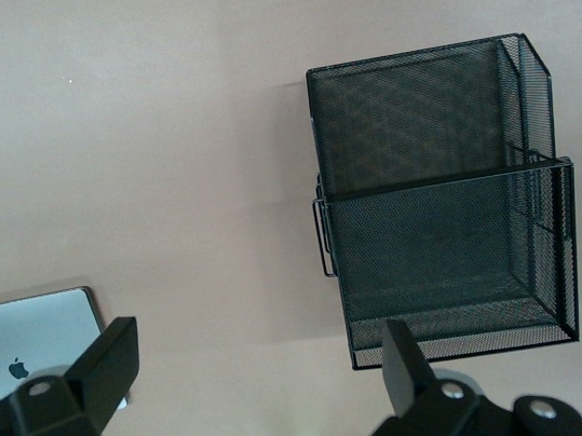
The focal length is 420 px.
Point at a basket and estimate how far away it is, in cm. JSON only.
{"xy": [444, 204], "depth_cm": 57.3}
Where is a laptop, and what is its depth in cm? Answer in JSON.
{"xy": [4, 344], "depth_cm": 63.9}
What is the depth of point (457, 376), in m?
0.63
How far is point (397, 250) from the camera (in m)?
0.59
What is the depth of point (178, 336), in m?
0.64
